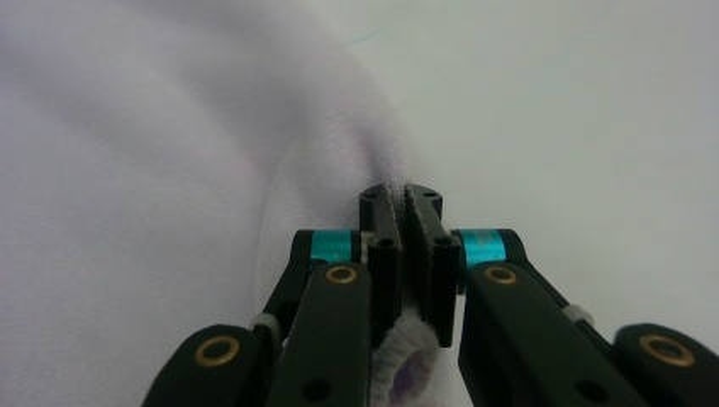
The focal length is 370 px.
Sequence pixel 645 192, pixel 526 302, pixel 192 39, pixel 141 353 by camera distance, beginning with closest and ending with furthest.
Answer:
pixel 526 302, pixel 141 353, pixel 645 192, pixel 192 39

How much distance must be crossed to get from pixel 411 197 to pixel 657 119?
130 millimetres

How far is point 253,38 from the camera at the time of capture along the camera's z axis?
16.2 centimetres

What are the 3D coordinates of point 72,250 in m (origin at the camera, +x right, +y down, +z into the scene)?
(-0.102, 0.017, 0.130)

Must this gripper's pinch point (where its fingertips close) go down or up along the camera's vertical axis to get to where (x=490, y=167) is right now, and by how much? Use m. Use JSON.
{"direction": "up", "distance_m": 0.021}

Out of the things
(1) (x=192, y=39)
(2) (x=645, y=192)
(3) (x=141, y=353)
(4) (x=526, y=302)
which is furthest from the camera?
(1) (x=192, y=39)

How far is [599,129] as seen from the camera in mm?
153

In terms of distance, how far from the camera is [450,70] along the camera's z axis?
0.162 meters

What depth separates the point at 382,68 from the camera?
0.161 m

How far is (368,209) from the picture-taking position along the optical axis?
0.104 meters

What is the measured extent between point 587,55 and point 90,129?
21.6 centimetres

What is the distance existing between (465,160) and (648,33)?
0.383ft

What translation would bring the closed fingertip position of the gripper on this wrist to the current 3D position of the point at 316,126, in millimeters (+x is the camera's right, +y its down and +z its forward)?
(-24, -34, 20)

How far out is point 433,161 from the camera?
14.5 centimetres

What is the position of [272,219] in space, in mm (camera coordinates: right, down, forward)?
(-29, 6, 125)

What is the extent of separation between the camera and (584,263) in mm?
133

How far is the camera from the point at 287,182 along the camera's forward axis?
13.0cm

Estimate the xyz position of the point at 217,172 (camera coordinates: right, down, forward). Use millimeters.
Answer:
(-54, -12, 142)

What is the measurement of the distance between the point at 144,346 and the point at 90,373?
0.057 feet

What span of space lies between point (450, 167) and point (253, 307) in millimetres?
89

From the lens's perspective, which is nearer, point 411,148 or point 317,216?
point 317,216

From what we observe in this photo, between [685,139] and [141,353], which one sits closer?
[141,353]

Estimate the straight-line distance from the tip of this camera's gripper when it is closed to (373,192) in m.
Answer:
0.011

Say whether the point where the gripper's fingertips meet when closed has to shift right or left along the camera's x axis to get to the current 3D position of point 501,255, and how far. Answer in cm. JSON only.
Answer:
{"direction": "right", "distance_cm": 2.2}

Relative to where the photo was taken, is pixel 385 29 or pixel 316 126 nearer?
pixel 316 126

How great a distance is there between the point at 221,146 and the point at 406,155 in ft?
0.238

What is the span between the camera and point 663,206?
0.142m
